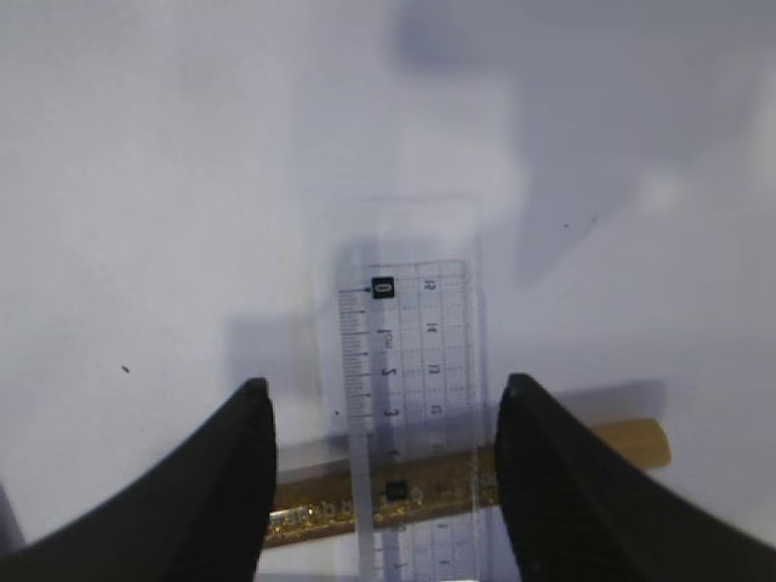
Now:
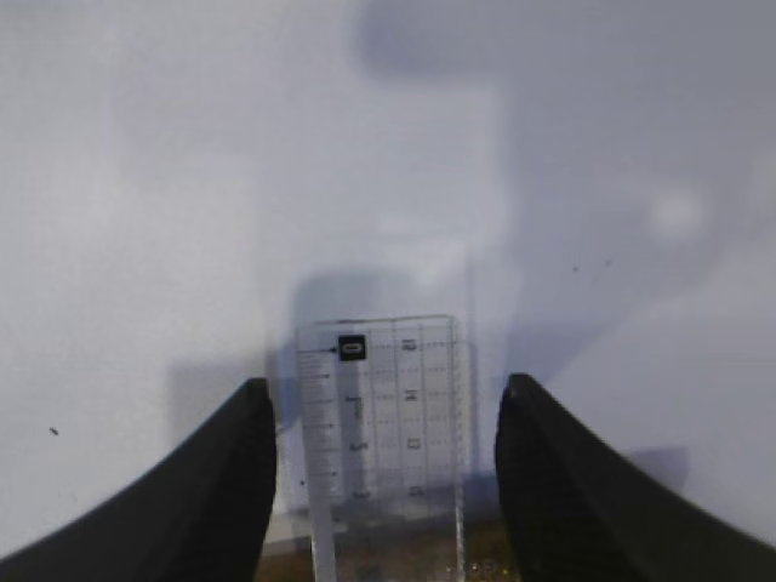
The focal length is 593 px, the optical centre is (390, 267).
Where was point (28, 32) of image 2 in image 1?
[109, 27]
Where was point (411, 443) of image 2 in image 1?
[432, 368]
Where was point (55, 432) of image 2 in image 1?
[126, 370]
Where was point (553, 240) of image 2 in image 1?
[547, 196]
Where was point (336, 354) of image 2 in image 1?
[370, 293]
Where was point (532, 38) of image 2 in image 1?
[526, 27]
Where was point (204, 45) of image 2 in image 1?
[256, 37]
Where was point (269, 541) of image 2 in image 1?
[311, 462]
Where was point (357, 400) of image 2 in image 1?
[387, 332]
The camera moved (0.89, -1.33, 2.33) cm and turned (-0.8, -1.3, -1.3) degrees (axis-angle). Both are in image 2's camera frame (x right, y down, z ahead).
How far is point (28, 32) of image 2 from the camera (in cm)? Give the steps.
In image 1: (109, 27)
Lens distortion: small
Without the rotation = (109, 27) rotated by (0.8, 1.3, 1.3) degrees = (129, 14)
Disparity in x = 129 − 28 = 101 px
Pixels from centre = 129 − 390 = -261 px
Depth = (focal length × move right − pixels from centre × move ahead) / disparity = (593 × 0.89 − (-261) × 2.33) / 101 = (527.77 − (-608.13)) / 101 = 1135.9 / 101 = 11.2 cm
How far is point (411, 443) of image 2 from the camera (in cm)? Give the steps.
In image 1: (432, 368)
Lens distortion: small
Without the rotation = (432, 368) rotated by (0.8, 1.3, 1.3) degrees = (443, 361)
Disparity in y = 361 − 443 = -82 px
Pixels from centre = 361 − 267 = 94 px
Depth = (focal length × move down − pixels from centre × move ahead) / disparity = (593 × (-1.33) − 94 × 2.33) / (-82) = (-788.69 − 219.02) / (-82) = -1007.71 / (-82) = 12.3 cm
